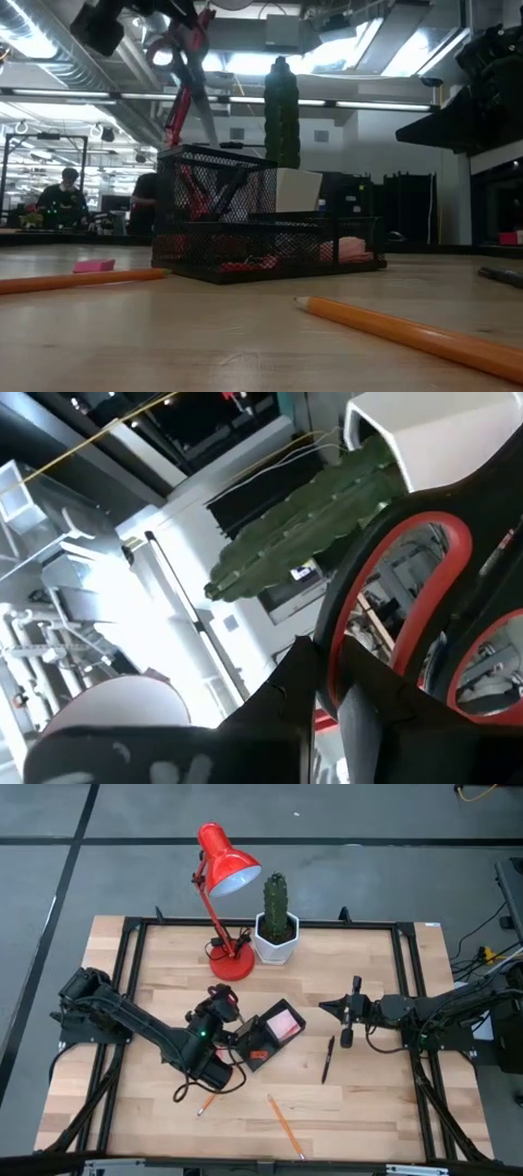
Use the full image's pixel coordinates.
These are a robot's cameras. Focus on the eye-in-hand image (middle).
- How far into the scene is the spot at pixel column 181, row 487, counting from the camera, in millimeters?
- approx. 5359 mm
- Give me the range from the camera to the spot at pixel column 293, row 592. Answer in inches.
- approx. 173.6 in
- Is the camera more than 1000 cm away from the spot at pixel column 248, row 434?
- no
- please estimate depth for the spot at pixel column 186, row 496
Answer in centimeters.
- approx. 501.9 cm
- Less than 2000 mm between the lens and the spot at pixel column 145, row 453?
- no
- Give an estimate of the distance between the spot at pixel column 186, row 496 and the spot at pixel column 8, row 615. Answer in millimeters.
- approx. 2951 mm
